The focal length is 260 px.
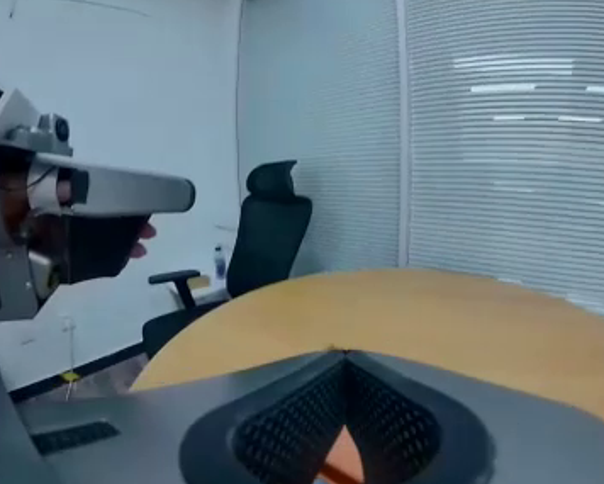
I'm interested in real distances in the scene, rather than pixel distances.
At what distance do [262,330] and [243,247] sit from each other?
2.671 ft

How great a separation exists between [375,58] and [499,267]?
3.236ft

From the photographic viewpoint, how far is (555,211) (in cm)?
58.2

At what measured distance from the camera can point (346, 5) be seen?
36.32 inches

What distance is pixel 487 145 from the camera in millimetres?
694

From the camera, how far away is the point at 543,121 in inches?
21.47

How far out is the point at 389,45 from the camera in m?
0.843

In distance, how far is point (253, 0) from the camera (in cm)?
131.4

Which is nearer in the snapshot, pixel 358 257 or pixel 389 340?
pixel 389 340

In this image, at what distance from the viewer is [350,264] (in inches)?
47.75

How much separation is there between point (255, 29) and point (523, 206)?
1.765 meters

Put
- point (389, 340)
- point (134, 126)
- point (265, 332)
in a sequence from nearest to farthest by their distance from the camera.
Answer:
point (389, 340), point (265, 332), point (134, 126)

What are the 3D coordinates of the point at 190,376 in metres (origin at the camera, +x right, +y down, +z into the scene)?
(-0.192, 0.223, 0.402)

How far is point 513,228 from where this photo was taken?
0.693 metres

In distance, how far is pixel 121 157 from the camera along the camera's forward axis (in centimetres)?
135.6

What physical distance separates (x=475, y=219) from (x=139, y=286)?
1867 millimetres

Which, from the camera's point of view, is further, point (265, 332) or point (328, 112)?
point (328, 112)

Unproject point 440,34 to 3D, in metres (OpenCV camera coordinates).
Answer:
(0.487, -0.785, 0.696)

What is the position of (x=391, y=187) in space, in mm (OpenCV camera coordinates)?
(362, -224, 988)

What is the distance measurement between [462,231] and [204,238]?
1644 millimetres

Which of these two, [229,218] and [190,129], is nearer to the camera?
[190,129]

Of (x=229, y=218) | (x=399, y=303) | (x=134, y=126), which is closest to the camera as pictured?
(x=399, y=303)

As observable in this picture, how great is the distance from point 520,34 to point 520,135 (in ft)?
1.213
